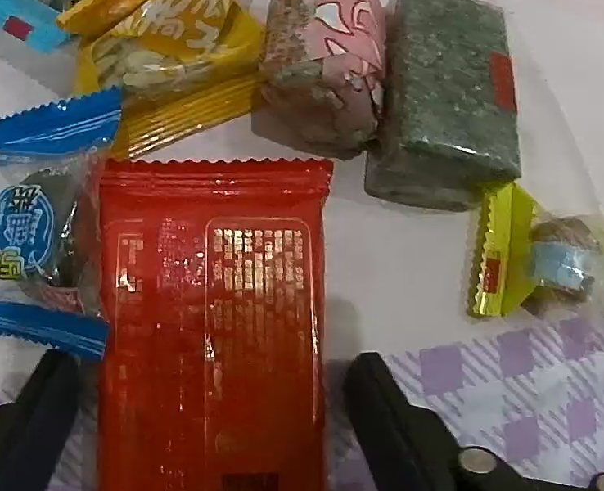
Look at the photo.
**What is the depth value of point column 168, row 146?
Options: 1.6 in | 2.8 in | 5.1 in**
5.1 in

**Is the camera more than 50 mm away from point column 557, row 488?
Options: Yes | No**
Yes

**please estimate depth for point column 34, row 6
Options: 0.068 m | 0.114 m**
0.114 m

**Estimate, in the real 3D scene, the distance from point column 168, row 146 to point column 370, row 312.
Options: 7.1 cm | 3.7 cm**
7.1 cm

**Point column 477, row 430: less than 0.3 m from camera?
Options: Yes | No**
Yes

